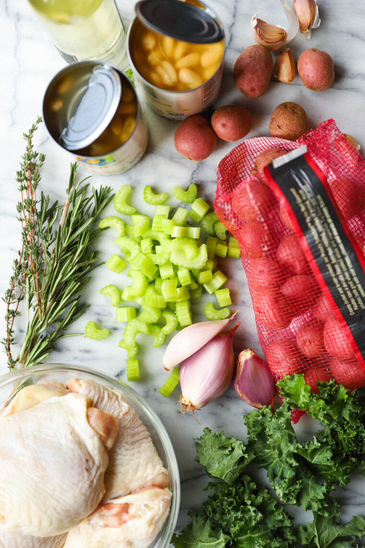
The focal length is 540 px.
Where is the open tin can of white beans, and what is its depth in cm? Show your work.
Location: (96, 117)
Endpoints: (63, 68), (129, 168)
Span in pixels = √((129 − 63)² + (168 − 68)²) = 120 px
Actual span ≈ 9.2 cm
Depth = focal length × actual span / span in pixels = 540 × 9.2 / 120 = 41.4 cm
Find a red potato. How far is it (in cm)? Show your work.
Location: (253, 70)
Endpoints: (248, 96), (259, 45)
Span in pixels = √((259 − 248)² + (96 − 45)²) = 52 px
Actual span ≈ 4.2 cm
Depth = focal length × actual span / span in pixels = 540 × 4.2 / 52 = 43.6 cm
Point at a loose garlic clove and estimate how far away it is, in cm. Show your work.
Location: (285, 67)
Endpoints: (285, 49), (285, 83)
Span in pixels = 83 − 49 = 34 px
Actual span ≈ 2.8 cm
Depth = focal length × actual span / span in pixels = 540 × 2.8 / 34 = 44.5 cm
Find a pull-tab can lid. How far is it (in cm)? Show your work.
Location: (93, 109)
Endpoints: (70, 149), (113, 69)
Span in pixels = √((113 − 70)² + (149 − 69)²) = 91 px
Actual span ≈ 7.0 cm
Depth = focal length × actual span / span in pixels = 540 × 7.0 / 91 = 41.5 cm
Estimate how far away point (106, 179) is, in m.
0.477
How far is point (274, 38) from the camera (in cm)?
44.9
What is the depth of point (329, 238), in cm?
37.6
